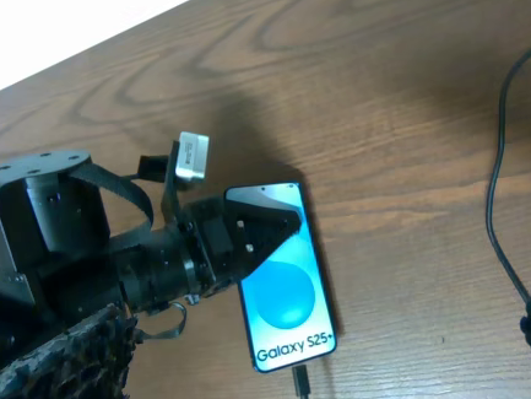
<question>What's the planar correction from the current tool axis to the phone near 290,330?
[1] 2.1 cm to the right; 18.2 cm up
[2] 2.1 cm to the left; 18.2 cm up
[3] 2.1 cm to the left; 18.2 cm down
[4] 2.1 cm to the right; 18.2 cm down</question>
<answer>[3] 2.1 cm to the left; 18.2 cm down</answer>
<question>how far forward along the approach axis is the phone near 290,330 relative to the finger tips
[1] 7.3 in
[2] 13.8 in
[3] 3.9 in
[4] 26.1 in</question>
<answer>[1] 7.3 in</answer>
